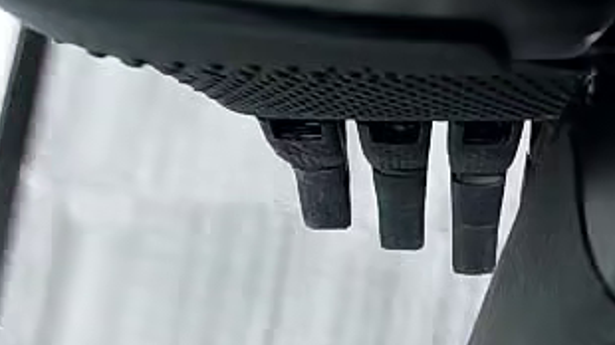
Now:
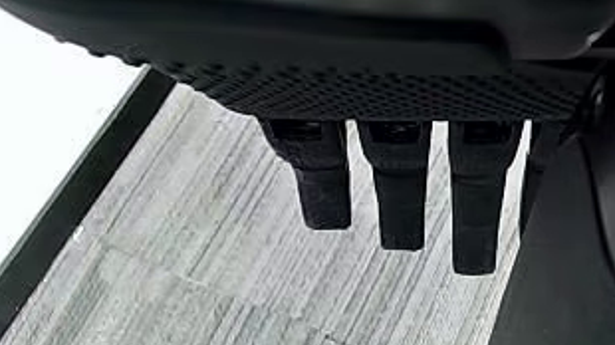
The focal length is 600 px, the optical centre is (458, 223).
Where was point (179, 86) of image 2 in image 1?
out of view
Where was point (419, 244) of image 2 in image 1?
on the gripper
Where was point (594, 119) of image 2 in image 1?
on the gripper
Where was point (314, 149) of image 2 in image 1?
on the gripper
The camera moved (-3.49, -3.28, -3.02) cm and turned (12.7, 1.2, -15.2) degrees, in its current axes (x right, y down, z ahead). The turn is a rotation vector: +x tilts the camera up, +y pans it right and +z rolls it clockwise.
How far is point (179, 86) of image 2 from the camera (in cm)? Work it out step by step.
In image 1: out of view, so can't triangulate
Estimated depth ≈ 73.5 cm
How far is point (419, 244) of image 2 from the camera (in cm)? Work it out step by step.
In image 1: it moves with the camera, so can't triangulate
Estimated depth ≈ 18.9 cm
